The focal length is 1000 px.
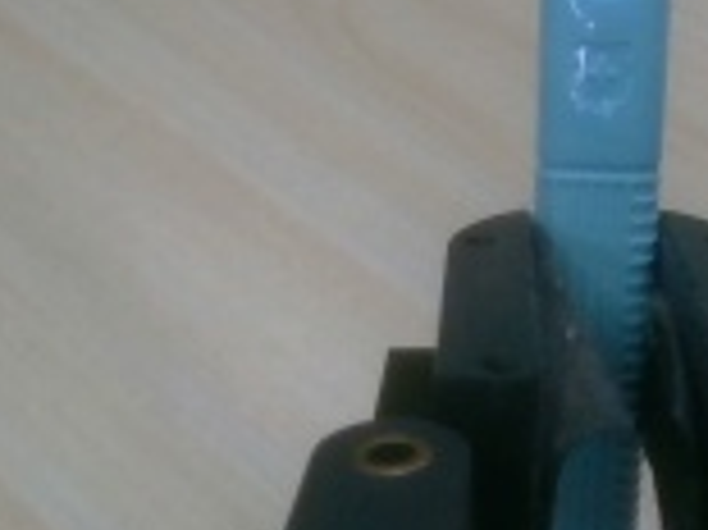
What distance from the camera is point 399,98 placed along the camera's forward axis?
24.5cm

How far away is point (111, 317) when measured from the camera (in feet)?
0.713

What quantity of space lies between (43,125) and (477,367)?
7.79 inches

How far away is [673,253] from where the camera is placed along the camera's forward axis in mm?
91

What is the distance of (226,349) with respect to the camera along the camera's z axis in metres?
0.210

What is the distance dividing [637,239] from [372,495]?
0.039 m

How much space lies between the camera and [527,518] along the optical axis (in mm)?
75

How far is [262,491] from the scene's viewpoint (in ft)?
0.633

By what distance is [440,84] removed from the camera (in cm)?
24.7

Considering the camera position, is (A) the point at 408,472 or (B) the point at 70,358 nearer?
(A) the point at 408,472

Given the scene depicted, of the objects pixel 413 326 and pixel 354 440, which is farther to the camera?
pixel 413 326

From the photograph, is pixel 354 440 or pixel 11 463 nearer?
pixel 354 440

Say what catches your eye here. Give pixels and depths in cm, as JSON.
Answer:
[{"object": "blue handle", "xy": [600, 25], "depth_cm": 8.5}]

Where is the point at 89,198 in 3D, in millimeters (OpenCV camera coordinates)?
(-59, -15, 236)

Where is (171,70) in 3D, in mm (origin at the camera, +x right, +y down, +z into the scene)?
(-45, -49, 257)

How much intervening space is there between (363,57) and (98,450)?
0.115m

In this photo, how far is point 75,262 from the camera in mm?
226

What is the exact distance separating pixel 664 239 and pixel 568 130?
1.6 centimetres
